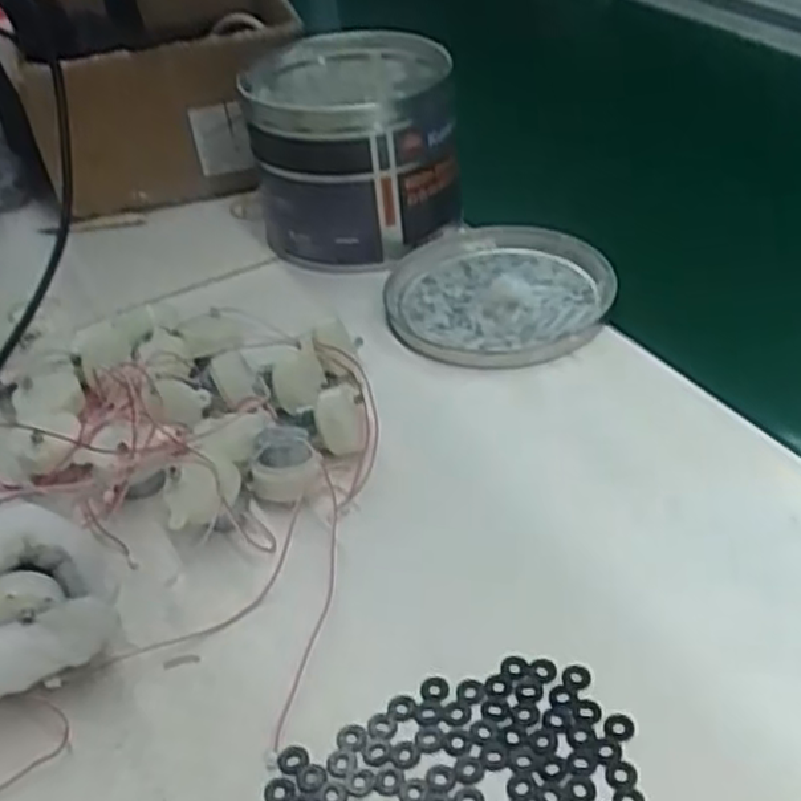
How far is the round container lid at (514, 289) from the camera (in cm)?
55.9
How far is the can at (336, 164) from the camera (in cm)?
60.1
